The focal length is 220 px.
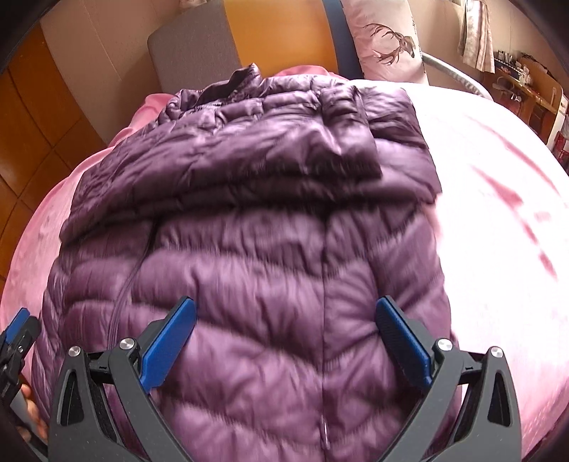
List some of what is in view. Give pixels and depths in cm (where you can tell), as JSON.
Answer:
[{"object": "collar", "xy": [245, 76], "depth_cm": 26.9}, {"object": "deer-print pillow", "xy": [385, 39]}, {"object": "purple puffer jacket", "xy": [227, 166], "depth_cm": 14.7}]

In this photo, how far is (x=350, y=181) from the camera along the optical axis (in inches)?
5.40

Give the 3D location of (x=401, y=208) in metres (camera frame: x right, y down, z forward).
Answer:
(0.078, -0.020, 0.130)

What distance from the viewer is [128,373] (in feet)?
0.155

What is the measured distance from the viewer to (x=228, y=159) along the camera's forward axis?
148 millimetres

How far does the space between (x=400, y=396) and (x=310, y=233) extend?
10.8cm

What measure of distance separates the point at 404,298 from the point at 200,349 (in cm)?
11.2

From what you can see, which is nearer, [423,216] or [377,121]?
[423,216]

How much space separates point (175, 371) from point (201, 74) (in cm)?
98.5

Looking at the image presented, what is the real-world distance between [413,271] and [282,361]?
87 millimetres

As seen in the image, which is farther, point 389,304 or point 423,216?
point 423,216

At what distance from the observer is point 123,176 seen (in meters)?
0.162

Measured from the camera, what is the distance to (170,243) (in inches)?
5.79

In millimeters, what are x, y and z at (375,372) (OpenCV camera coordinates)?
(44, 64, 84)

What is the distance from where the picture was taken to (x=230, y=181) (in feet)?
0.490

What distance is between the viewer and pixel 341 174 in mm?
138

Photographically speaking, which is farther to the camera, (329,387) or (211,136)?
(211,136)

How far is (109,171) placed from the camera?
0.191m
